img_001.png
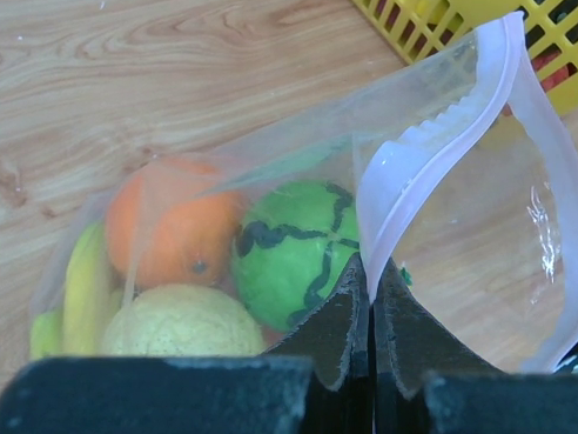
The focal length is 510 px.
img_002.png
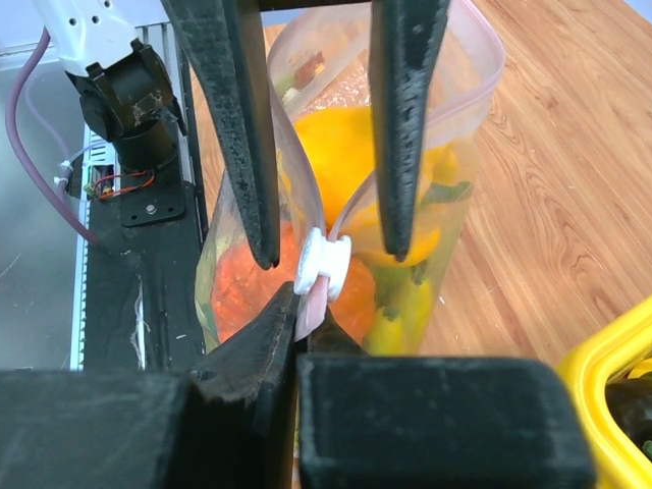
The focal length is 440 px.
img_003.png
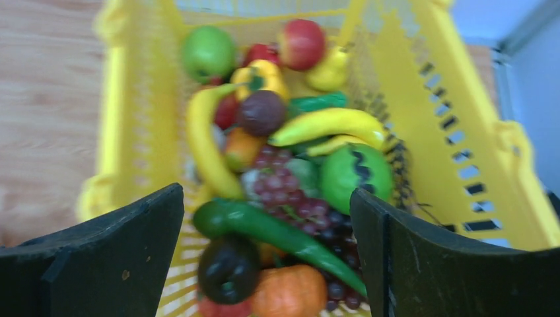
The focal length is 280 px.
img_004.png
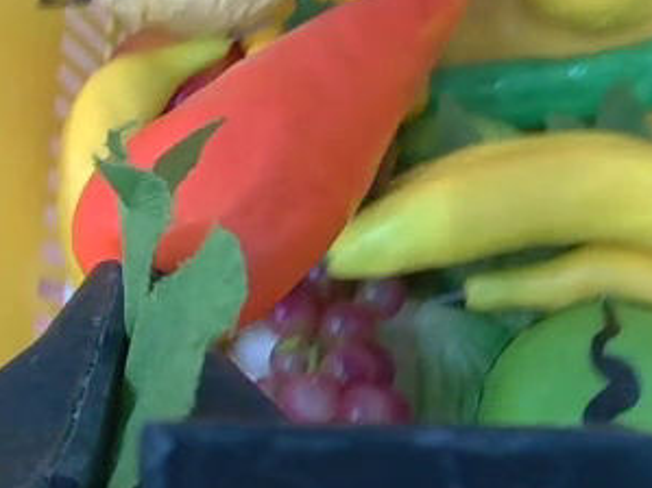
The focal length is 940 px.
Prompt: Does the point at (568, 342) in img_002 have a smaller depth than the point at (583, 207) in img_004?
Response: No.

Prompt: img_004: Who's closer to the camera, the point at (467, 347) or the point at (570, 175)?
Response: The point at (570, 175).

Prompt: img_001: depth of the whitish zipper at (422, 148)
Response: About 0.135 metres.

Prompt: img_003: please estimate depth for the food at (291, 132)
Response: About 0.331 metres.

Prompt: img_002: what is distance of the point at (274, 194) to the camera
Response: About 0.096 metres.

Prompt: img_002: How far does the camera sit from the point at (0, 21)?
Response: About 0.630 metres.

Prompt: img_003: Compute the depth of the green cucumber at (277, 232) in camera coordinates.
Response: About 0.293 metres.

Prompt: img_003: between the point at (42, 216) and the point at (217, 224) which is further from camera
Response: The point at (42, 216).

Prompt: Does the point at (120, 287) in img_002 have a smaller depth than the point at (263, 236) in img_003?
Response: No.

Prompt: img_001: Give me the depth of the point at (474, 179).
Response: About 0.426 metres.

